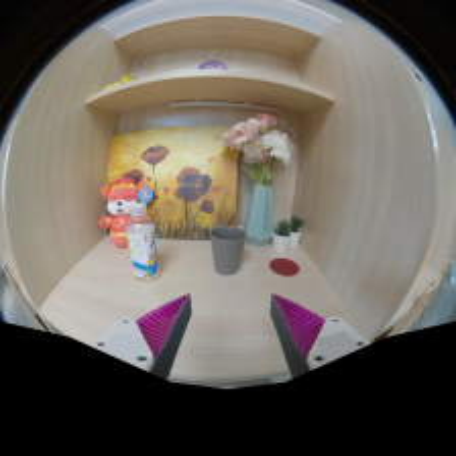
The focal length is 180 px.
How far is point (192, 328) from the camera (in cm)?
27.7
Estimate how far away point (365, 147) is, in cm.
26.6
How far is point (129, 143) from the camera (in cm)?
53.9
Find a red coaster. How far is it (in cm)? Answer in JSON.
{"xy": [283, 265], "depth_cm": 48.8}
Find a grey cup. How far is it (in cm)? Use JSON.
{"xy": [226, 249], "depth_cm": 39.9}
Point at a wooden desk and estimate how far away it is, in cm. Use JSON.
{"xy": [214, 306], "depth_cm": 33.7}
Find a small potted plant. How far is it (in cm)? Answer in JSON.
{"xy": [290, 231], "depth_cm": 55.5}
